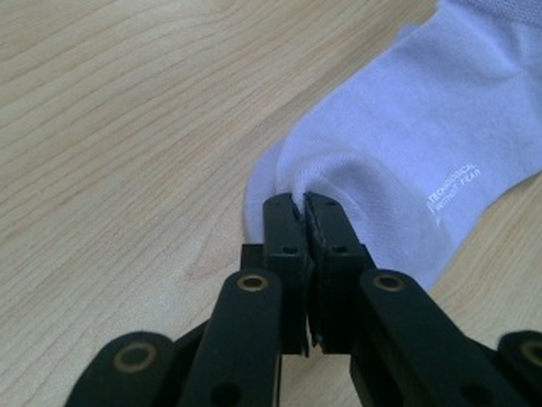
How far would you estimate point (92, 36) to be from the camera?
17.3cm

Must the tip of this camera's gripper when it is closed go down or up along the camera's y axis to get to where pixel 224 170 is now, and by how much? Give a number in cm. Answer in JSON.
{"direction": "up", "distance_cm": 2.2}

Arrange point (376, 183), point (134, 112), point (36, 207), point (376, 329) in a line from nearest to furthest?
point (376, 329)
point (376, 183)
point (36, 207)
point (134, 112)

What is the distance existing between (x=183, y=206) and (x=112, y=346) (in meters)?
0.092

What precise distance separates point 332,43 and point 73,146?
0.135 meters

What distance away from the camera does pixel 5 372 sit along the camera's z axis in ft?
0.389

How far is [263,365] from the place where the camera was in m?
0.053

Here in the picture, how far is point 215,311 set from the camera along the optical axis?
65 millimetres

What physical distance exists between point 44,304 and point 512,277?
0.604 ft

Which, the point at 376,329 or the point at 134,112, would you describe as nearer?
the point at 376,329

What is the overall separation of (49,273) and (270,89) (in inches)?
4.80

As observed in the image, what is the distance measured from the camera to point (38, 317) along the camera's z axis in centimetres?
12.6

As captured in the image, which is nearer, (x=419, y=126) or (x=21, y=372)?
(x=21, y=372)

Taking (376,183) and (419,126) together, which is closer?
(376,183)

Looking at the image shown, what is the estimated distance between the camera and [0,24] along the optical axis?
16.9 cm

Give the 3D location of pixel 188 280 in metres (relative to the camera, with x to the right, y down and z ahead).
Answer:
(-0.031, 0.029, 0.138)

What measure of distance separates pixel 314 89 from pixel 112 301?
129 millimetres

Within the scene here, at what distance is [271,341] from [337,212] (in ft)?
0.145

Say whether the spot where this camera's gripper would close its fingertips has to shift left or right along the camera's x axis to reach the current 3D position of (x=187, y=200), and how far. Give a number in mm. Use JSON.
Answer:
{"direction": "left", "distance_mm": 41}

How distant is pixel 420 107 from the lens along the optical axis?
0.511ft

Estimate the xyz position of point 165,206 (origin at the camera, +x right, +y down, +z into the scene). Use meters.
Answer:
(-0.043, 0.001, 0.148)

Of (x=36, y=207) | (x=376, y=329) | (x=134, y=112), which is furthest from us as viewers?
(x=134, y=112)

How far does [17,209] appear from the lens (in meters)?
0.139

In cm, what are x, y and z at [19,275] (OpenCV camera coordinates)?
(-9.2, 2.6, 13.1)

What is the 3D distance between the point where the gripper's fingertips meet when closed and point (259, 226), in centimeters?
3.5

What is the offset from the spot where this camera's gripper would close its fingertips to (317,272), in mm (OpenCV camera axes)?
(4, 8, -31)

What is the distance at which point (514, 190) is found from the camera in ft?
0.563
